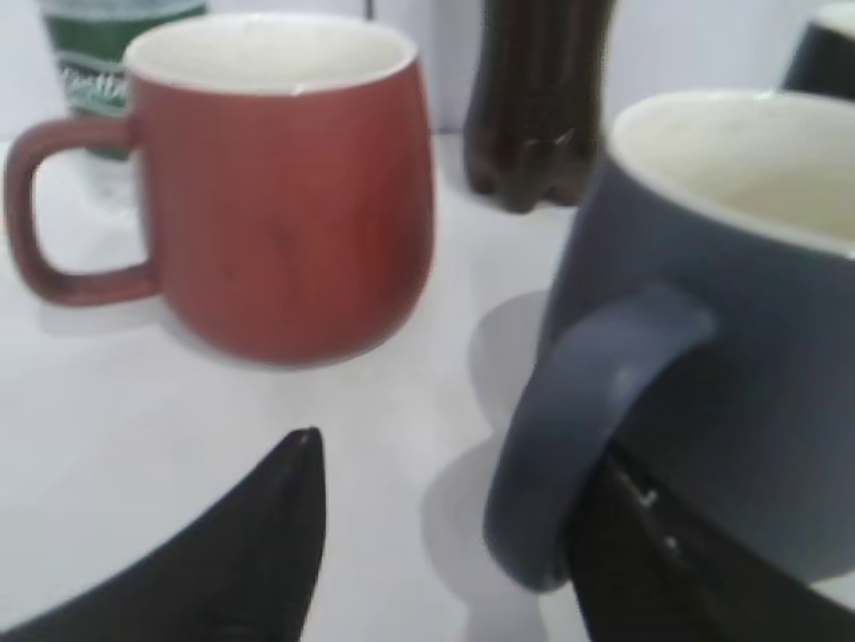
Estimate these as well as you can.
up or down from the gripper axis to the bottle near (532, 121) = Up.
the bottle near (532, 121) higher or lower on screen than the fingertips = Higher.
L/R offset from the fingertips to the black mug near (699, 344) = Right 4.1cm.
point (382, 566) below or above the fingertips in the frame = Below.
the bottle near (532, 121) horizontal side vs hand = Right.
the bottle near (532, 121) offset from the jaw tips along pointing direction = 17.3cm.
